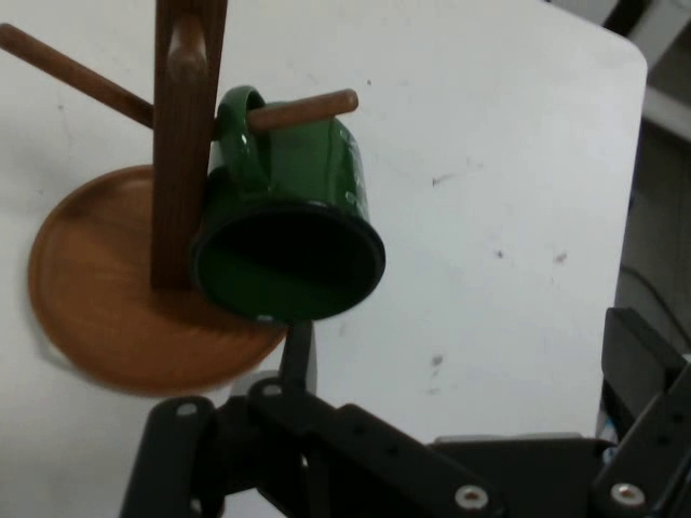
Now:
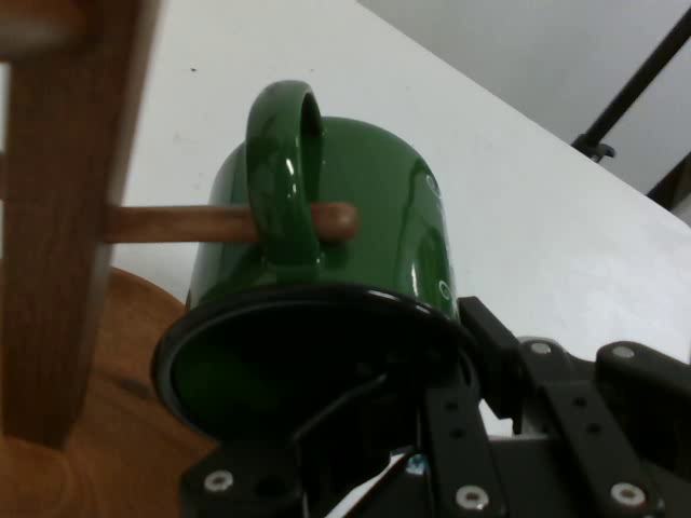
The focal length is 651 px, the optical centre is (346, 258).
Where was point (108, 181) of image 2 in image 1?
[215, 104]
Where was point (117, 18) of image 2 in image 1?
[216, 15]
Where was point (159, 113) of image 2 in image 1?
hidden
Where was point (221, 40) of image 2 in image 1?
out of view
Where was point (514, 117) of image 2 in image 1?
out of view
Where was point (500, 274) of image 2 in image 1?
[473, 117]
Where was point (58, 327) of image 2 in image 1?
[189, 201]
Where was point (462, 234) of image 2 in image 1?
[438, 91]
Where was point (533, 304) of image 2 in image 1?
[503, 136]
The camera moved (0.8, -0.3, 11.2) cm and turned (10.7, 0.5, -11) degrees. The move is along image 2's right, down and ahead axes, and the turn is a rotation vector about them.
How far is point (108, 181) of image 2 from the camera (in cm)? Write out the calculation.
Match in image 1: (215, 104)
Lens distortion: small
Without the rotation = (215, 104) rotated by (-10.7, -0.5, 11) degrees = (232, 206)
Shift in x = 232 - 108 = 124 px
Pixels from centre = 232 - 346 = -114 px
Depth = (focal length * move right - pixels from centre * move ahead) / shift = (651 * 0.8 - (-114) * 11.2) / 124 = (520.8 - (-1276.8)) / 124 = 1797.6 / 124 = 14.5 cm
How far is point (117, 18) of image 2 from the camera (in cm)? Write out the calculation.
Match in image 1: (216, 15)
Lens distortion: small
Without the rotation = (216, 15) rotated by (-10.7, -0.5, 11) degrees = (252, 126)
Shift in x = 252 - 117 = 135 px
Pixels from centre = 252 - 346 = -94 px
Depth = (focal length * move right - pixels from centre * move ahead) / shift = (651 * 0.8 - (-94) * 11.2) / 135 = (520.8 - (-1052.8)) / 135 = 1573.6 / 135 = 11.7 cm
